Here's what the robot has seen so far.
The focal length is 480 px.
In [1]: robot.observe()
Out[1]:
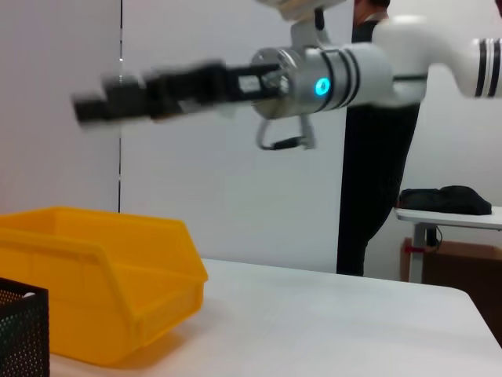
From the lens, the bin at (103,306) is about 0.43 metres away.
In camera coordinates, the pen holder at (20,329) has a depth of 0.31 metres.
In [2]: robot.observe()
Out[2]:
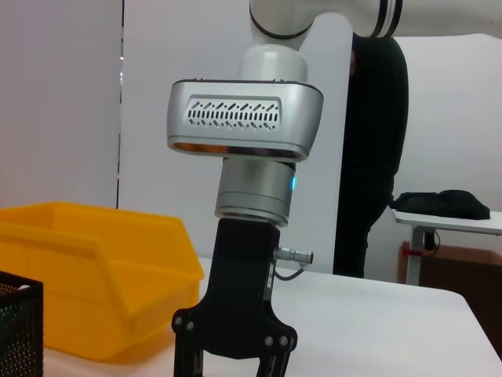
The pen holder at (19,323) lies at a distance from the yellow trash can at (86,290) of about 0.12 metres.
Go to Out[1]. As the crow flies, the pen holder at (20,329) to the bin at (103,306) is 0.12 metres.
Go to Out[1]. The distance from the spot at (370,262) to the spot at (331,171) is 2.21 metres.
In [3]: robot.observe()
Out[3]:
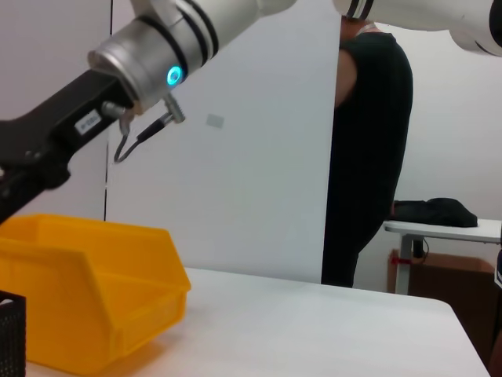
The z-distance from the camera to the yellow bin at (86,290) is 0.42 metres.
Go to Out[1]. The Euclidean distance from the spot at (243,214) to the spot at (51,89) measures 0.37 metres.
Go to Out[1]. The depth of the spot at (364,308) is 0.64 metres.
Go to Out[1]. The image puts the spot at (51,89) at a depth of 0.68 metres.
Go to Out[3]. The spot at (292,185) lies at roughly 0.82 metres from the camera.
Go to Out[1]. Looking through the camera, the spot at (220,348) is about 0.50 metres away.
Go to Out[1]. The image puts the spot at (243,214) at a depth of 0.84 metres.
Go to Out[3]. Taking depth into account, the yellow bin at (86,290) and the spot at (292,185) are 0.46 metres apart.
